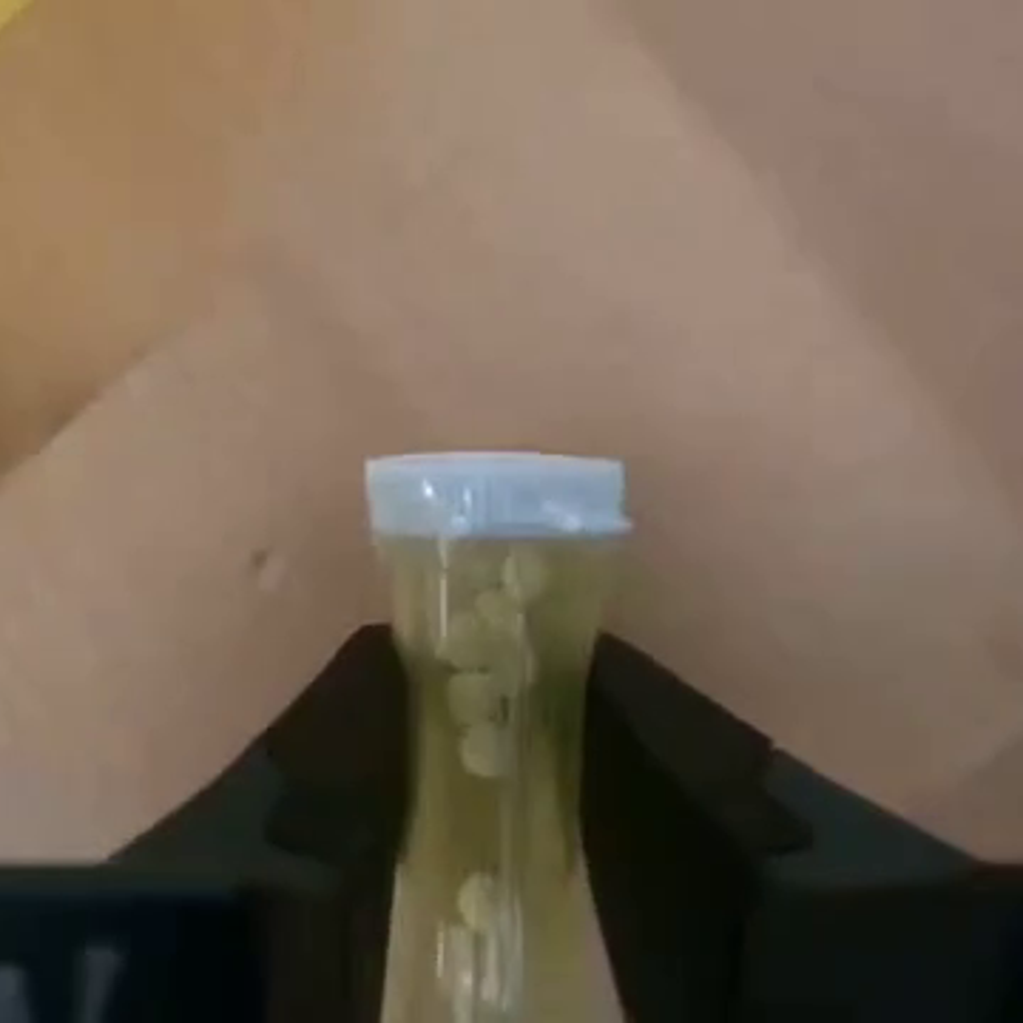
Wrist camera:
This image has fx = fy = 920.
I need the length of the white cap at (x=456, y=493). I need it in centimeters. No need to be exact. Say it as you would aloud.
three centimetres

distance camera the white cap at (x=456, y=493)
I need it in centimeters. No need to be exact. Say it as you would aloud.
nine centimetres

